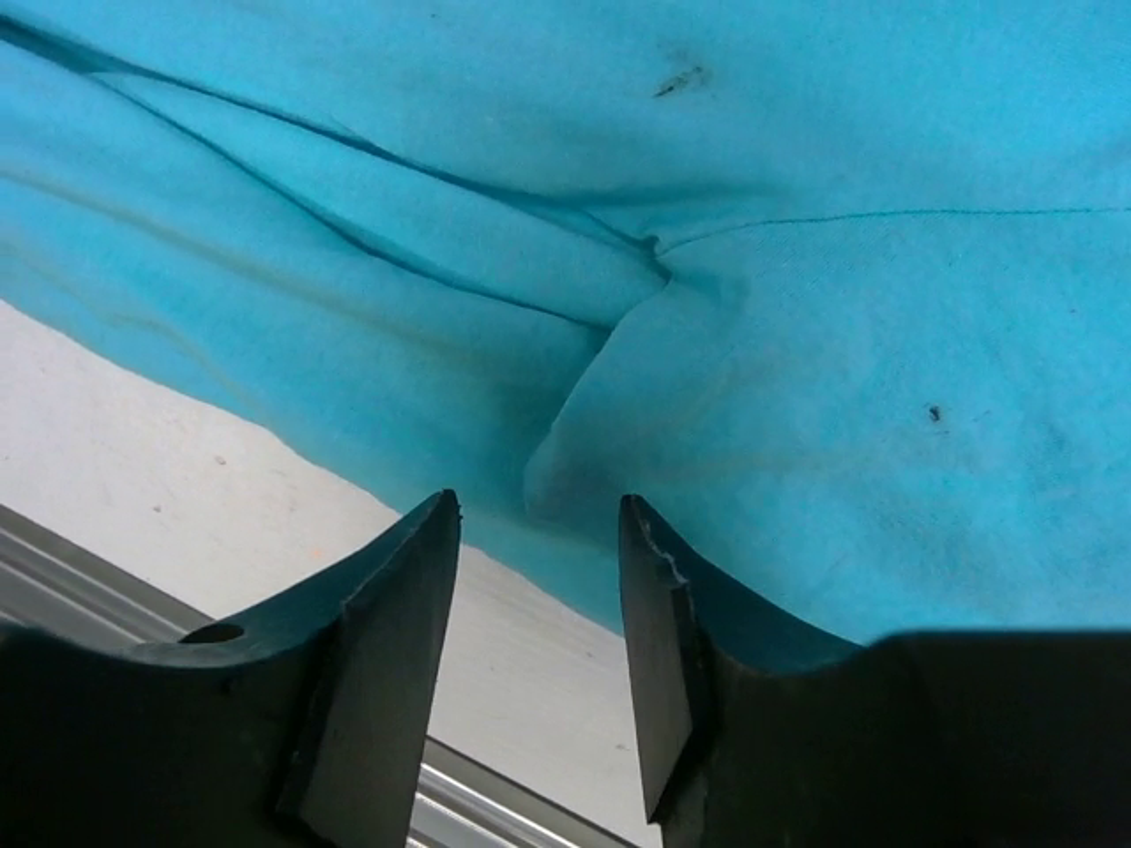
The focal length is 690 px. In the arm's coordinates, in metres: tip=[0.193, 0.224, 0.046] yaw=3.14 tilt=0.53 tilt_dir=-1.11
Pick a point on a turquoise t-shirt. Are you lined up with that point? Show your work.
Turquoise t-shirt: at (743, 318)
Spot straight below the gripper: (552, 485)
Gap right in the picture ≈ 0.039 m
Gap up in the picture ≈ 0.043 m
Picture right, in the arm's axes = (cos(yaw), sin(yaw)) = (cos(3.14), sin(3.14)) = (-1.000, 0.002)
Picture up, in the arm's axes = (-sin(yaw), cos(yaw)) = (-0.002, -1.000)
Move = gap right · picture right + gap up · picture up = 0.039 · (-1.000, 0.002) + 0.043 · (-0.002, -1.000) = (-0.039, -0.043) m
Target = tip + move = (0.193, 0.224) + (-0.039, -0.043) = (0.154, 0.181) m
Distance to move = √((-0.039)² + (-0.043)²) = 0.058 m
Lined up (within 0.02 m)? 0.058 ≥ 0.02, so no
